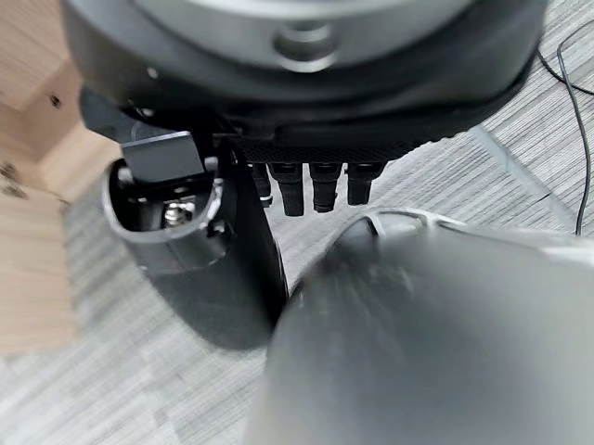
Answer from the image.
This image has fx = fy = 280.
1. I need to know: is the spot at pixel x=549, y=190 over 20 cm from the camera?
Yes
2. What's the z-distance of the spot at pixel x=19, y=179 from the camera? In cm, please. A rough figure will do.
65 cm
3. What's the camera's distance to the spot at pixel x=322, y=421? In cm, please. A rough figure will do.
7 cm
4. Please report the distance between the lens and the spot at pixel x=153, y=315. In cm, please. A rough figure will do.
70 cm
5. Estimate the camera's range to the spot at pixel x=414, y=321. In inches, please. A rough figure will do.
4 in
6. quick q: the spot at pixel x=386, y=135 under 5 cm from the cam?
No
